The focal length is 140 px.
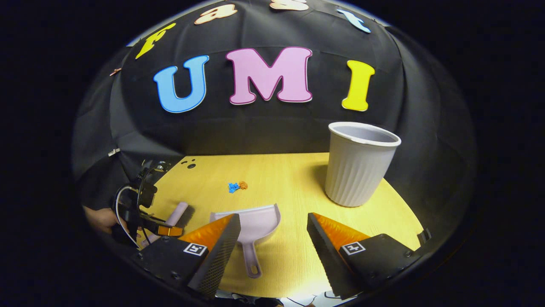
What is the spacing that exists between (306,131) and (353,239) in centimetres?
58.8

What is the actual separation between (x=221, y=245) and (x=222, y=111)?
601 mm

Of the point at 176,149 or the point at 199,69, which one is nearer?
the point at 199,69

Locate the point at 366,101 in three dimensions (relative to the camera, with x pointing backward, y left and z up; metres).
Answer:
(-0.480, -0.440, 0.296)

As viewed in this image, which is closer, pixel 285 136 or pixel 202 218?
pixel 202 218

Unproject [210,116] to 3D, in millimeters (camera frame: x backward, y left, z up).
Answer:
(-569, 297, 217)

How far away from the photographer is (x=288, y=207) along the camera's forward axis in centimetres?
38.9

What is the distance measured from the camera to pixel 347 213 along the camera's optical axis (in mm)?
331

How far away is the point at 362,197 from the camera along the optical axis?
314 mm

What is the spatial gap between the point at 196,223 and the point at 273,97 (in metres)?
0.597

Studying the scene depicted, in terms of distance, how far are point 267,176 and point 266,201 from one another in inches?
6.03

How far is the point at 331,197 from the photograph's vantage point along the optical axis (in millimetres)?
385

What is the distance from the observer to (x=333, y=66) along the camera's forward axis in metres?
0.409

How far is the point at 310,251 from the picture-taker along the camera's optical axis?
0.239m

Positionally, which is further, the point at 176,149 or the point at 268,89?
the point at 176,149

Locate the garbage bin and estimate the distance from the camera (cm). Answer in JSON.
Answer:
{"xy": [357, 166], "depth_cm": 27.7}

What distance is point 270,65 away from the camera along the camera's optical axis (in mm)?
425

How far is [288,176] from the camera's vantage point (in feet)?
1.786
